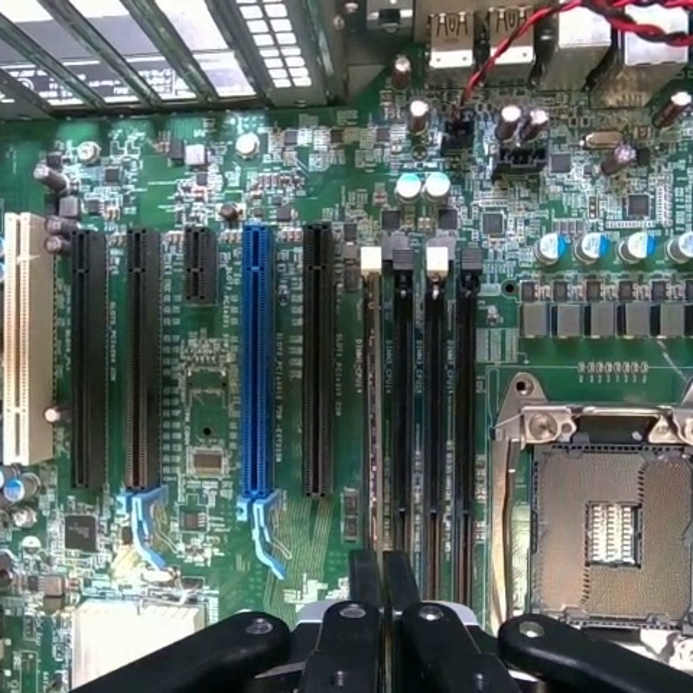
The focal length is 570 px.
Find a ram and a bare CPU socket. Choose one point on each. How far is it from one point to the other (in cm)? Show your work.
Ram: at (371, 403), depth ≈ 18.9 cm
Bare CPU socket: at (617, 504), depth ≈ 18.3 cm
Offset across the image ≈ 8.6 cm
Depth offset = 18.9 - 18.3 = 0.6 cm
Straight-line distance = √(offset across the image² + depth offset²) = √(8.6² + 0.6²) = 8.6 cm
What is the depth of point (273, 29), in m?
0.150
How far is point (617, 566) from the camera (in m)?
0.182
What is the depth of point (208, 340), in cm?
20.0
